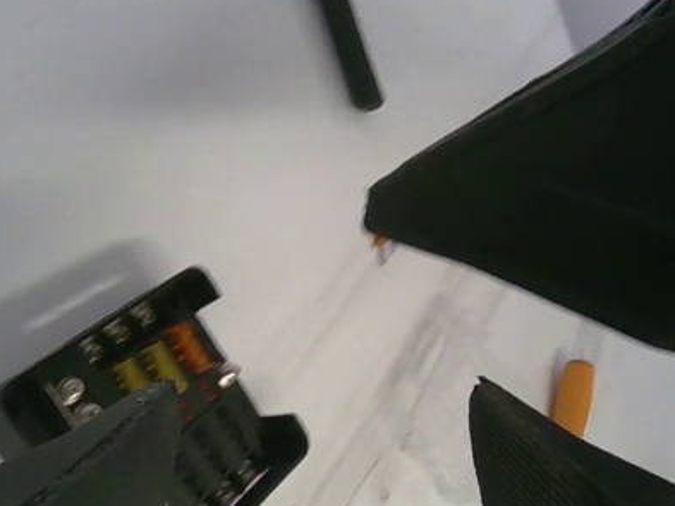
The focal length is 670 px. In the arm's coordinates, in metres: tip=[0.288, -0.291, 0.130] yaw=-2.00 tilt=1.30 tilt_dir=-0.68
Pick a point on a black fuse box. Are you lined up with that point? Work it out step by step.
Black fuse box: pixel (232, 453)
Spot straight below the gripper: (72, 442)
Offset right in the picture ~ 0.050 m
Offset up in the picture ~ -0.002 m
Picture right, in the arm's axes = (cos(yaw), sin(yaw)) = (cos(-2.00), sin(-2.00)) = (-0.416, -0.909)
Picture up, in the arm's axes = (-sin(yaw), cos(yaw)) = (0.909, -0.416)
Move = offset right * picture right + offset up * picture up = 0.050 * (-0.416, -0.909) + (-0.002) * (0.909, -0.416) = (-0.023, -0.045) m
New position = tip + move = (0.288, -0.291) + (-0.023, -0.045) = (0.265, -0.336) m
Length of the move = sqrt((-0.023)**2 + (-0.045)**2) = 0.051 m
Lined up (within 0.02 m)? 0.051 >= 0.02, so no
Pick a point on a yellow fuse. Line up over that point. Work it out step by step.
Yellow fuse: pixel (160, 362)
Spot straight below the gripper: (72, 442)
Offset right in the picture ~ 0.015 m
Offset up in the picture ~ 0.025 m
Picture right, in the arm's axes = (cos(yaw), sin(yaw)) = (cos(-2.00), sin(-2.00)) = (-0.416, -0.909)
Picture up, in the arm's axes = (-sin(yaw), cos(yaw)) = (0.909, -0.416)
Move = offset right * picture right + offset up * picture up = 0.015 * (-0.416, -0.909) + 0.025 * (0.909, -0.416) = (0.016, -0.024) m
New position = tip + move = (0.288, -0.291) + (0.016, -0.024) = (0.304, -0.315) m
Length of the move = sqrt(0.016**2 + (-0.024)**2) = 0.029 m
Lined up to begin with (within 0.02 m)? 0.029 >= 0.02, so no
